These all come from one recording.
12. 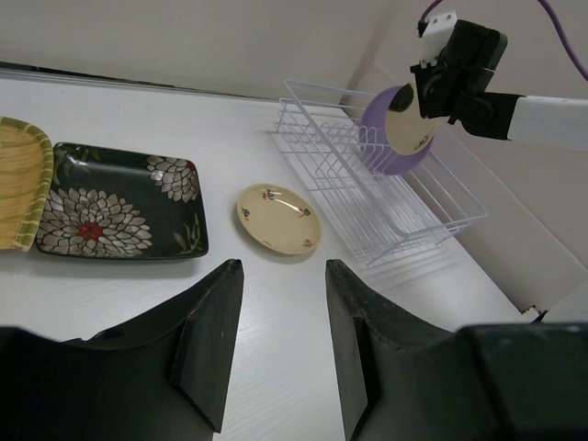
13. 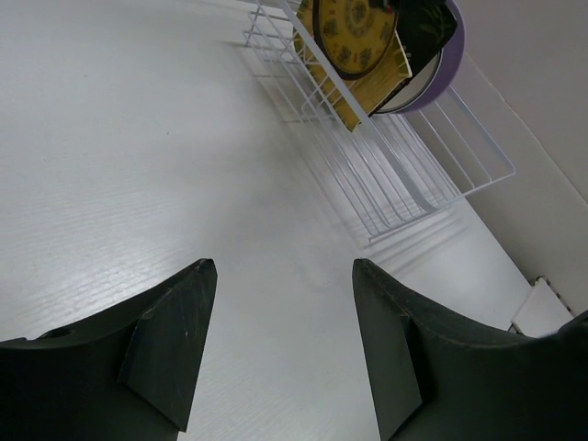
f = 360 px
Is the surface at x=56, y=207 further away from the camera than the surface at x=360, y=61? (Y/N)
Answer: N.
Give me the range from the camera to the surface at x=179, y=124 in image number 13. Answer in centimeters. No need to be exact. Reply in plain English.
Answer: Roughly 41 centimeters from the viewpoint.
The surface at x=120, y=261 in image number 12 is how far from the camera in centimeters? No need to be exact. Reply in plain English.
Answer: About 43 centimeters from the camera.
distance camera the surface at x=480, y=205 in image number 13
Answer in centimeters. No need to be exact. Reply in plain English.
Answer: 73 centimeters or so.
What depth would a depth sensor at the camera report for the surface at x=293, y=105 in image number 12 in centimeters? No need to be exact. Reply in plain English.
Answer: 91 centimeters, roughly.
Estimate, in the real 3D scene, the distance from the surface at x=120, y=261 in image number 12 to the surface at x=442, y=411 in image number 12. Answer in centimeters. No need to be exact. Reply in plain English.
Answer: About 45 centimeters apart.
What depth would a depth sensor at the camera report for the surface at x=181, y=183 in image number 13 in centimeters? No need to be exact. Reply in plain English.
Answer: The depth is 37 centimeters.
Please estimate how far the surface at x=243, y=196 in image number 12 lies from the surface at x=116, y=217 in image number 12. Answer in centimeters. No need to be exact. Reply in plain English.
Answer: roughly 20 centimeters
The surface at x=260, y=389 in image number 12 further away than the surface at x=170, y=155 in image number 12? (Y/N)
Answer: N.
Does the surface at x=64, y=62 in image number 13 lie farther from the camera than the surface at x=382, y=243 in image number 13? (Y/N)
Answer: N.
